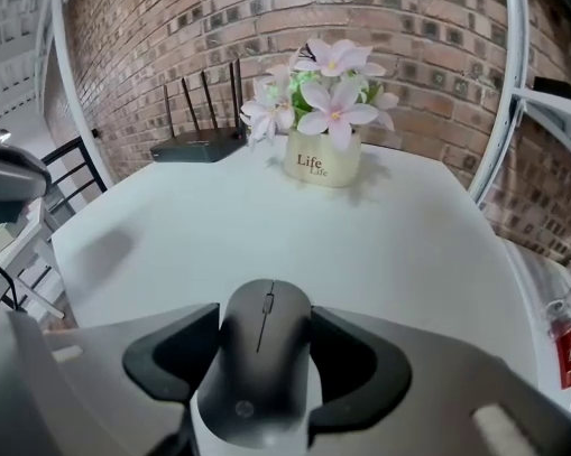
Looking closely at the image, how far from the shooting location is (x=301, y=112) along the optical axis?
0.173 metres

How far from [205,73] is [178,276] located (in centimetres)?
65.4

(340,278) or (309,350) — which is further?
(340,278)

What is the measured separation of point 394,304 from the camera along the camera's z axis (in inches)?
4.97

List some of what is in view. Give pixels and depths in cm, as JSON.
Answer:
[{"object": "matte black wireless mouse", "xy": [263, 337], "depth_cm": 10.0}]

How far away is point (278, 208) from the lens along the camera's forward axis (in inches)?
8.68

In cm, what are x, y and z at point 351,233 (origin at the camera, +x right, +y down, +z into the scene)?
(7.4, 0.6, 18.6)

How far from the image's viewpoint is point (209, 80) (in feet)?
1.395

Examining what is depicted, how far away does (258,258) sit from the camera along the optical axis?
16.4 cm

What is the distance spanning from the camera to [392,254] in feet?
0.535

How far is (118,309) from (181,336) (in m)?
0.125

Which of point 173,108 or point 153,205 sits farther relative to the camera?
point 173,108

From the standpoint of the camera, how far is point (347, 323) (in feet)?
0.268

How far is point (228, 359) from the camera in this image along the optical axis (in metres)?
0.093

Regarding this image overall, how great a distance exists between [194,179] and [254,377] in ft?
1.060

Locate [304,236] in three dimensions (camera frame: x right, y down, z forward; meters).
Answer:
(0.021, 0.010, 0.184)

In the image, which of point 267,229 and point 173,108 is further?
point 173,108

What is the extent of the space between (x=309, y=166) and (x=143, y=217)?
0.894 feet
